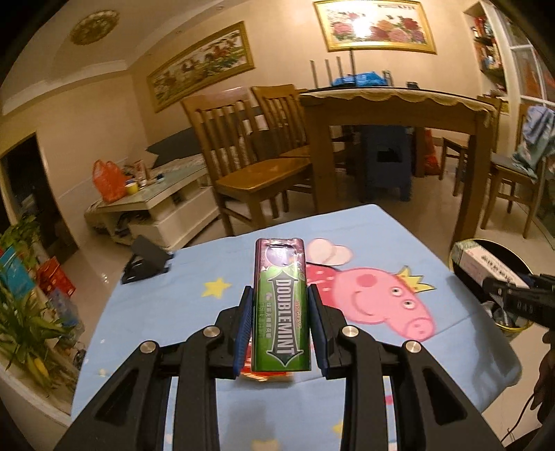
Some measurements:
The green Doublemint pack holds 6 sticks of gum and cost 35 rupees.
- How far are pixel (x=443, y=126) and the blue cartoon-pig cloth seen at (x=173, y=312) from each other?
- around 98.8 cm
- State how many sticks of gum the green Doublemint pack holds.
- 6 sticks
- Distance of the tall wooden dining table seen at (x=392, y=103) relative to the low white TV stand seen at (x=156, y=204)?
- around 136.9 cm
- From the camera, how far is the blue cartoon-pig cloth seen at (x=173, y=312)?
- around 30.0 cm
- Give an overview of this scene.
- Black gripper fingers hold up a green Doublemint pack above a light blue table printed with a pink cartoon character and stars. Behind it is a room with a tall wooden table, wooden chairs, a low white cabinet and framed flower pictures on the walls. Another black gripper on the right holds a whitish box over a round bin.
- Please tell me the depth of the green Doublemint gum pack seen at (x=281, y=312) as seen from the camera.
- around 10.2 cm
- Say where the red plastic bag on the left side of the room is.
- The red plastic bag is on top of the low white cabinet against the wall.
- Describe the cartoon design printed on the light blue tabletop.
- Pink cartoon character with yellow stars
